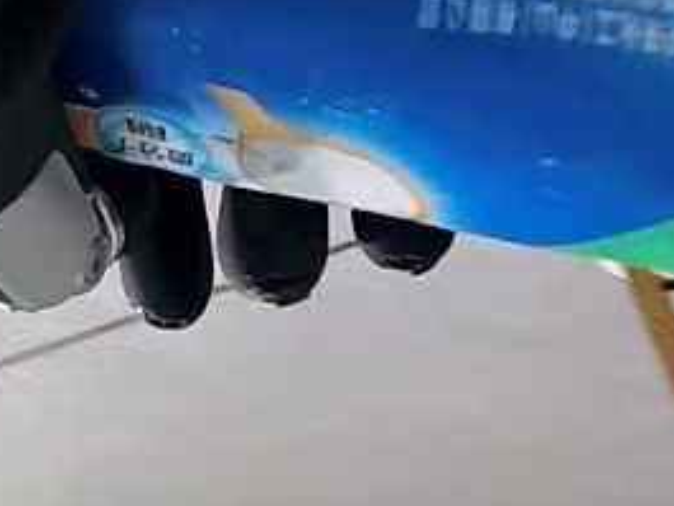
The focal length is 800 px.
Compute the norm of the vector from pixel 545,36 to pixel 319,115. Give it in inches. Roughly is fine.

approx. 1 in

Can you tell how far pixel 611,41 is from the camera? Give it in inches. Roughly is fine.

approx. 3 in

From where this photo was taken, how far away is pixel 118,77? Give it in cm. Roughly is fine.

approx. 9 cm

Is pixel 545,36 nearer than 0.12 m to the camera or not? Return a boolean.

true

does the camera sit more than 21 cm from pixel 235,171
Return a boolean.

false

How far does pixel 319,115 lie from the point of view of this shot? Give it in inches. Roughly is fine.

approx. 3 in

